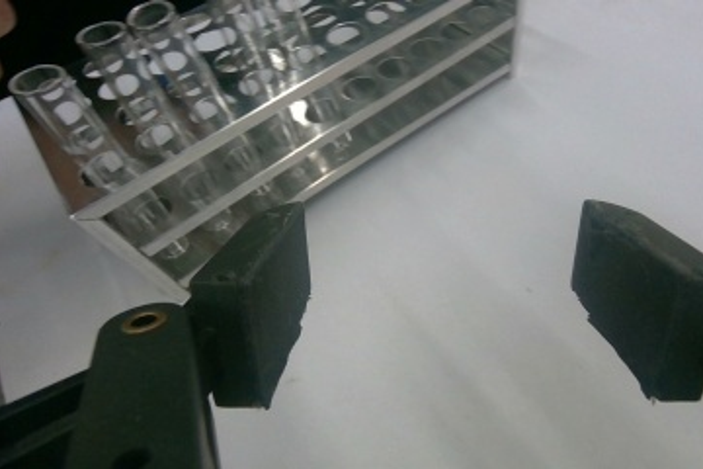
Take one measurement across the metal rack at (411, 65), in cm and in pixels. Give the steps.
Physical size ≈ 24.2 cm
Edges: (76, 220), (515, 35)
Size in the image = sqrt((515 - 76)^2 + (220 - 35)^2) = 476 px
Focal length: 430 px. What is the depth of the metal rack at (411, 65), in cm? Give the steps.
Depth = focal length * physical size / size in the image = 430 * 24.2 / 476 = 21.9 cm
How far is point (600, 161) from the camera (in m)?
0.23
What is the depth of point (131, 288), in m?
0.22
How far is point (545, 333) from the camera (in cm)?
18.3
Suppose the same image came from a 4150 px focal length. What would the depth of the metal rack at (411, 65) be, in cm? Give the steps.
Depth = focal length * physical size / size in the image = 4150 * 24.2 / 476 = 211.0 cm
